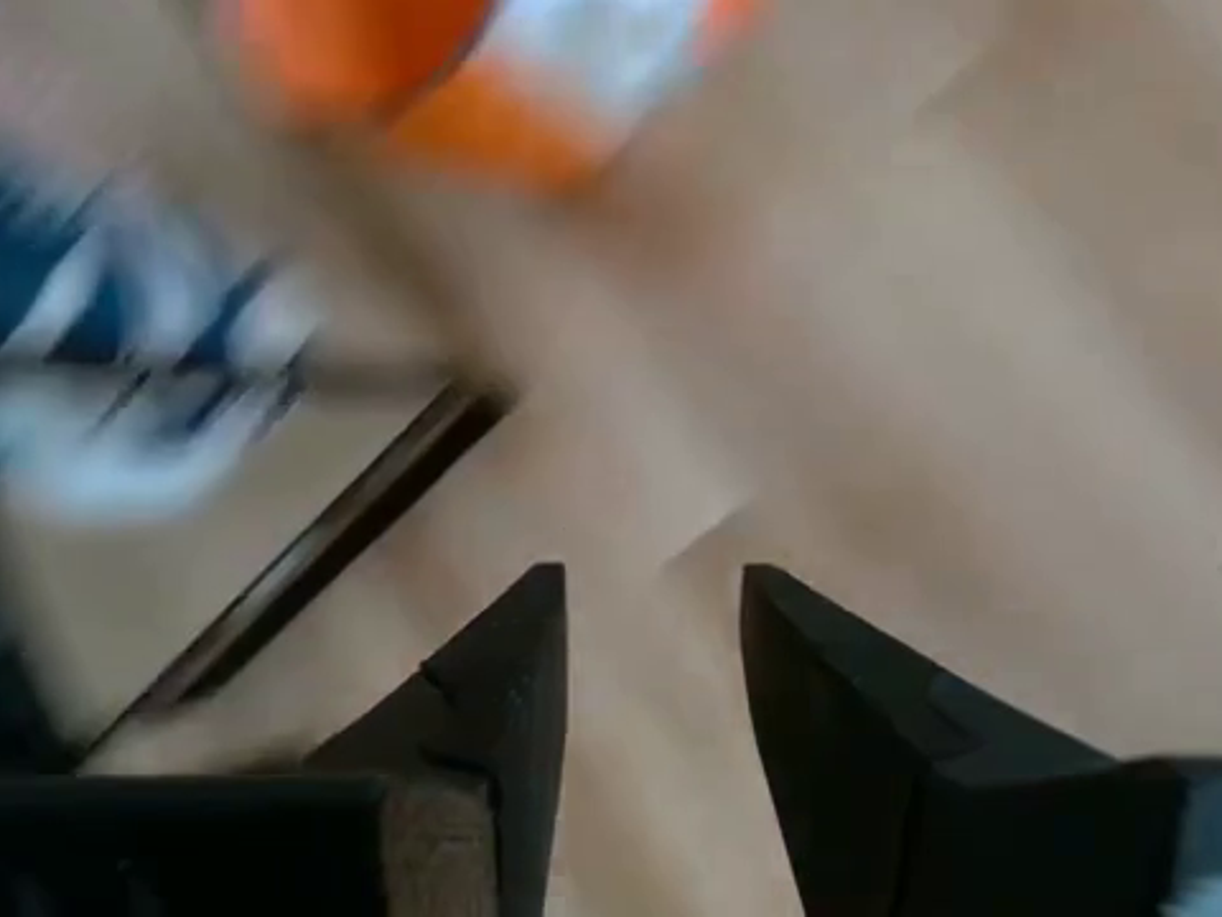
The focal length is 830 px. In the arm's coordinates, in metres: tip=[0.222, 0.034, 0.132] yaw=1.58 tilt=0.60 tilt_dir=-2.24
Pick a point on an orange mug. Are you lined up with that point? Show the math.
Orange mug: at (505, 90)
Where the gripper would land if lowered vertically: (853, 528)
Offset right in the picture ~ -0.058 m
Offset up in the picture ~ 0.101 m
Picture right, in the arm's axes = (cos(yaw), sin(yaw)) = (cos(1.58), sin(1.58)) = (-0.009, 1.000)
Picture up, in the arm's axes = (-sin(yaw), cos(yaw)) = (-1.000, -0.009)
Move = offset right * picture right + offset up * picture up = -0.058 * (-0.009, 1.000) + 0.101 * (-1.000, -0.009) = (-0.100, -0.059) m
New position = tip + move = (0.222, 0.034) + (-0.100, -0.059) = (0.122, -0.025) m
Distance to move = sqrt((-0.100)**2 + (-0.059)**2) = 0.116 m
Lined up (within 0.02 m)? 0.116 >= 0.02, so no
